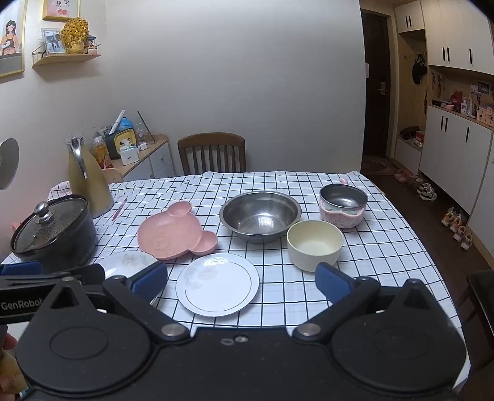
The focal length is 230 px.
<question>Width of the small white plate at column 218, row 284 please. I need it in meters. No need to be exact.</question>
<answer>Around 0.16 meters</answer>
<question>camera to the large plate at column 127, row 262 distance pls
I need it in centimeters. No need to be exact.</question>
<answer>Around 46 centimeters</answer>
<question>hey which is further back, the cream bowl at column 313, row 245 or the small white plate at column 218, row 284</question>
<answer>The cream bowl</answer>
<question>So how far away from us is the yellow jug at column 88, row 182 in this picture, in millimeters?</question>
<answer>Around 614 millimeters</answer>
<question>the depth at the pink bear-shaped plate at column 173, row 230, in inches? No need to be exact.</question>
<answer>Around 23 inches</answer>
